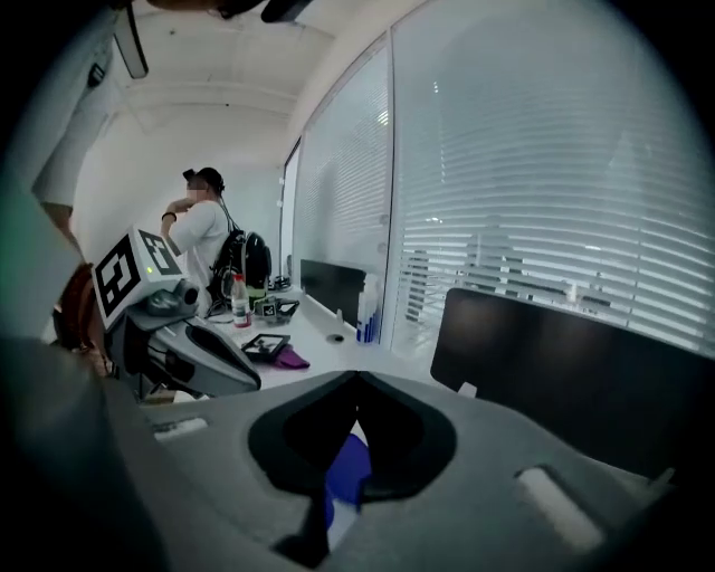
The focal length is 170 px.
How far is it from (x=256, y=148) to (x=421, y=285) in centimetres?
304.5

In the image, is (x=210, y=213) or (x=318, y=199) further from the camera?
(x=318, y=199)

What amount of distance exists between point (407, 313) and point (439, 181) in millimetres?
387

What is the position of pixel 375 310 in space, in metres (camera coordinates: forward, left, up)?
(0.555, -0.056, -0.082)

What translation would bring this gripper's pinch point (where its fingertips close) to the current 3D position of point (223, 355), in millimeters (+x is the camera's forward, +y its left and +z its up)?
(41, 141, -24)

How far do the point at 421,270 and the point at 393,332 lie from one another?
9.00 inches

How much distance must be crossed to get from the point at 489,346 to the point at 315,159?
1.44m

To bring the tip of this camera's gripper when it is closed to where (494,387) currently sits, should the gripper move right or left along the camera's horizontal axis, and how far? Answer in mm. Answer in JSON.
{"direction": "right", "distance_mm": 282}

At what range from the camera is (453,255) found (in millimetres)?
375

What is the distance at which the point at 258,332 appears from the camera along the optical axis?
0.57 meters

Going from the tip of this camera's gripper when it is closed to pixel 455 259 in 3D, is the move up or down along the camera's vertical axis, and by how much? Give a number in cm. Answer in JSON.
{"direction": "up", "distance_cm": 11.5}

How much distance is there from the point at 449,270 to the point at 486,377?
0.25 meters

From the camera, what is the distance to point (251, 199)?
1.99 m

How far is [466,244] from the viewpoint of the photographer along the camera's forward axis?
345 millimetres

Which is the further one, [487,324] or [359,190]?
[359,190]

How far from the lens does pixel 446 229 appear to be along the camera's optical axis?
0.38 meters

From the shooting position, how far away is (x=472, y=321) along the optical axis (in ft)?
1.00

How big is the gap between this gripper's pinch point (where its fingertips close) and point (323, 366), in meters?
0.38

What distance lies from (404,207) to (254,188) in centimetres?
248.5

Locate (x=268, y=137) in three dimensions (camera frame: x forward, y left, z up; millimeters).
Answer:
(1944, 1413, 2306)

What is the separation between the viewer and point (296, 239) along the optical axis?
1421mm

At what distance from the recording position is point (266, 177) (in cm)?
201.4

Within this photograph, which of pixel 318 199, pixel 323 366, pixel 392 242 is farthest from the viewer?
pixel 318 199

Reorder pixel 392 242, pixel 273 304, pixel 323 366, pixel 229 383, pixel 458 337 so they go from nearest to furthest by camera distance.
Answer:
pixel 229 383 → pixel 458 337 → pixel 323 366 → pixel 392 242 → pixel 273 304

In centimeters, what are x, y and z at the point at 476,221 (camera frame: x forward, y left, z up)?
(32.1, -26.3, 14.3)

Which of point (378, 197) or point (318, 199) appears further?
point (318, 199)

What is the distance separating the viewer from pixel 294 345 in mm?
520
